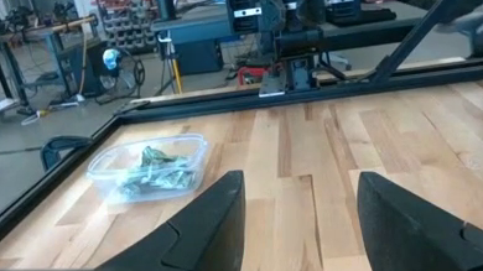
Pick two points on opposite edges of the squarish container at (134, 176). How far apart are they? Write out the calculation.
Actual size ≈ 12.1 cm
Edges: (90, 179), (203, 162)
Size in pixels = √((203 − 90)² + (179 − 162)²) = 114 px
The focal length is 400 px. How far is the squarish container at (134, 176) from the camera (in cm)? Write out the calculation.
Depth = focal length × actual size ÷ size in pixels = 400 × 12.1 ÷ 114 = 42.5 cm
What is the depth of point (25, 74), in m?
3.578
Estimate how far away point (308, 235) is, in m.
0.317
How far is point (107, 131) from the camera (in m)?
0.568
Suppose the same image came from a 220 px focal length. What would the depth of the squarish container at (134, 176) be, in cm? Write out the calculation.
Depth = focal length × actual size ÷ size in pixels = 220 × 12.1 ÷ 114 = 23.4 cm
